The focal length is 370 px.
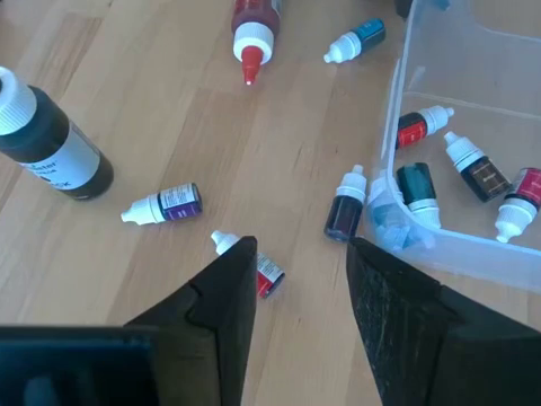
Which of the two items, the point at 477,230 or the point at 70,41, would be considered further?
the point at 70,41

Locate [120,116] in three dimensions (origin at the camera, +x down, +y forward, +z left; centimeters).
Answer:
(-6.1, 25.7, 10.6)

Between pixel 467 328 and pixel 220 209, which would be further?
pixel 220 209

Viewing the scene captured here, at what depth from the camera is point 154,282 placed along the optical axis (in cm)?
21.7

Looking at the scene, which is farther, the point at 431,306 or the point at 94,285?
the point at 94,285

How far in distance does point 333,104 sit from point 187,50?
11.8cm

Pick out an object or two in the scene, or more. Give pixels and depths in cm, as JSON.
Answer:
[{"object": "box", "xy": [470, 164], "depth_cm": 22.5}]

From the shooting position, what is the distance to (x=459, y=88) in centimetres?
25.5

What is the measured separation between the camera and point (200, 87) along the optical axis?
0.265 m

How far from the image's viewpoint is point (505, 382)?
49 mm

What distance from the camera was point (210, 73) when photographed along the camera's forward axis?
269 millimetres

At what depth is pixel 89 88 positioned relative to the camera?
265 millimetres

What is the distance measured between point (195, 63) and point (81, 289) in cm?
17.5

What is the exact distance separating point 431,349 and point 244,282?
3.9 cm

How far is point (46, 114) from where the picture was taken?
0.170m

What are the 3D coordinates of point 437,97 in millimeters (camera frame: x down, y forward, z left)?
(-76, 262, -120)

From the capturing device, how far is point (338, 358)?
0.665ft

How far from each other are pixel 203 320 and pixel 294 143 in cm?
19.9
